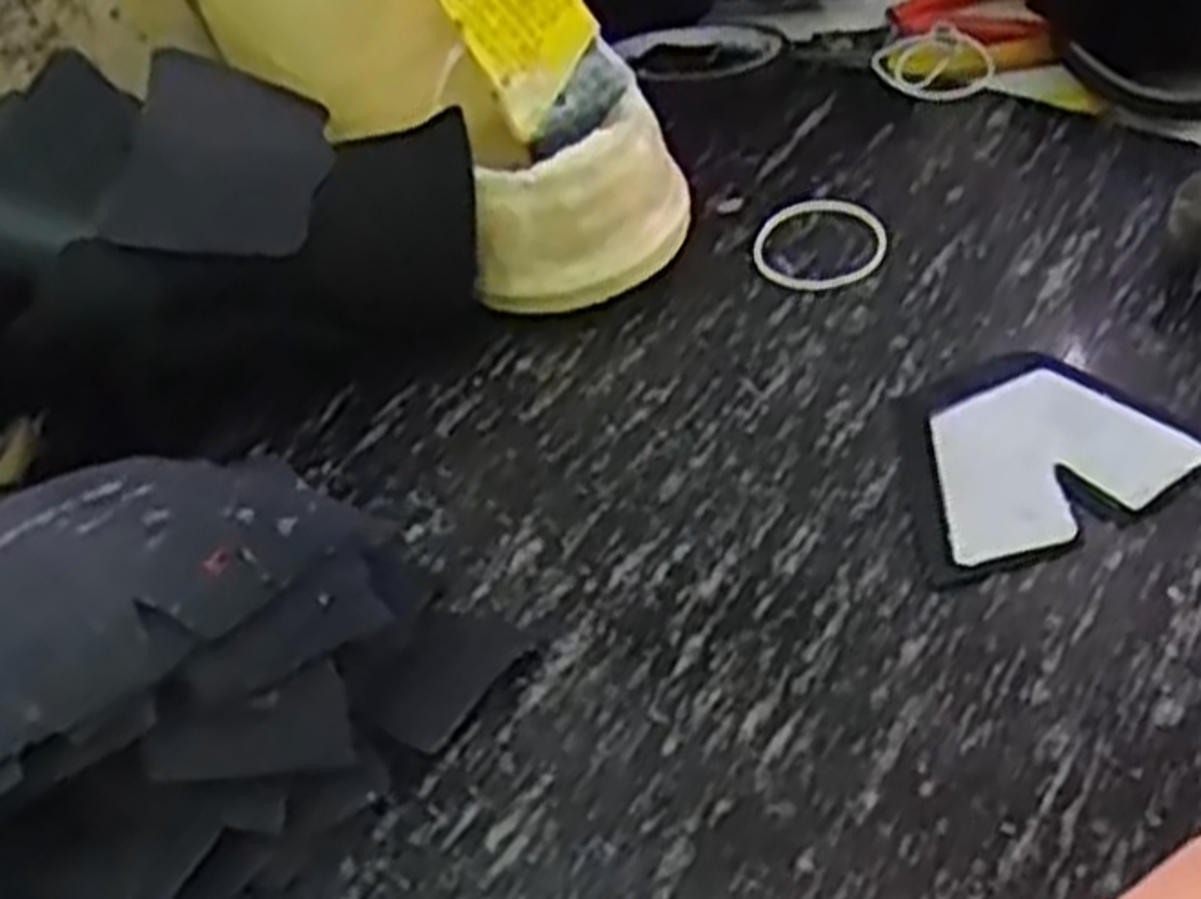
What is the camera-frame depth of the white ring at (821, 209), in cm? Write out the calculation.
Edges: (751, 246), (888, 246)
Real size across the line of sight ≈ 4.7 cm
Apparent size = 888 - 751 = 137 px
Focal length ≈ 1460 px
Distance from the camera = focal length * real size / apparent size = 1460 * 4.7 / 137 = 50.1 cm
